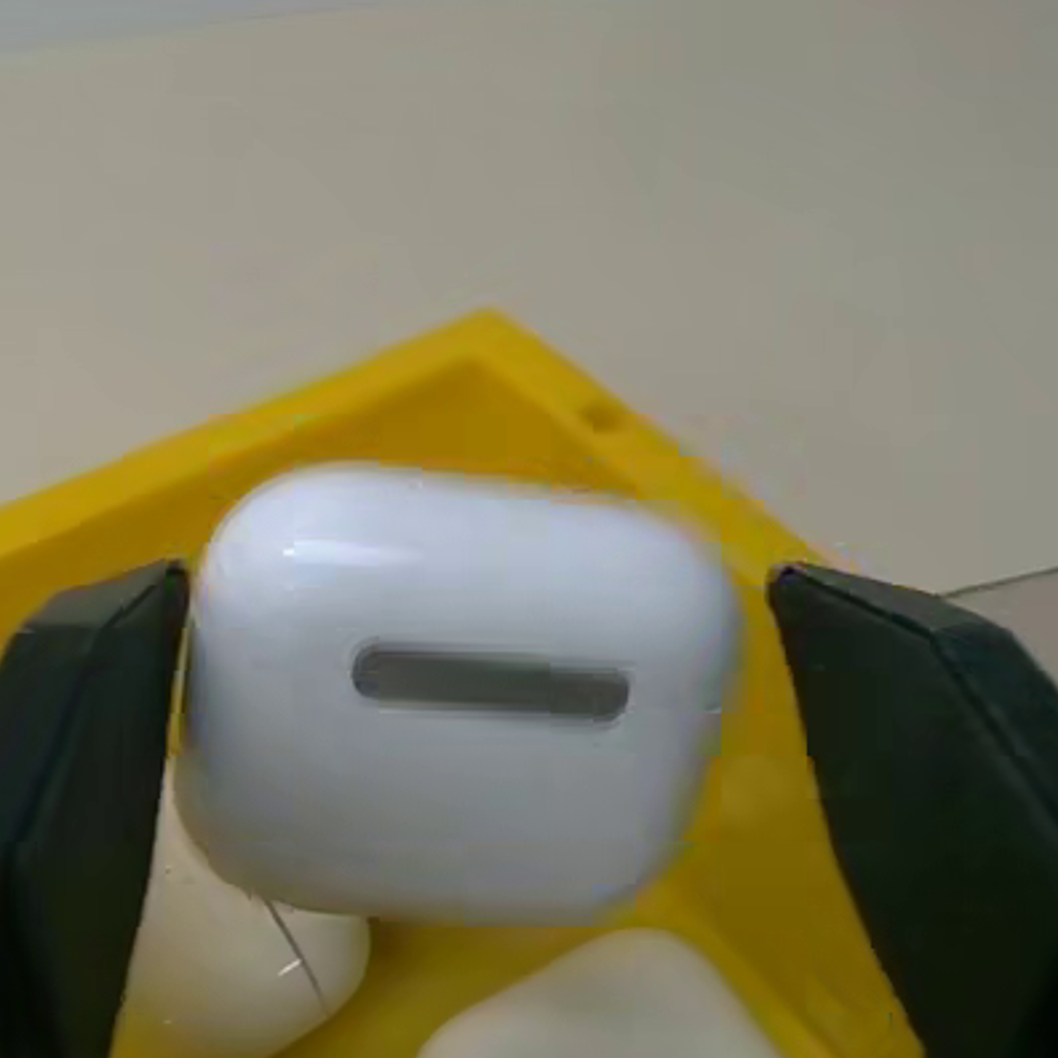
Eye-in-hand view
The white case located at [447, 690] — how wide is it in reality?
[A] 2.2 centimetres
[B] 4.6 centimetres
[B] 4.6 centimetres

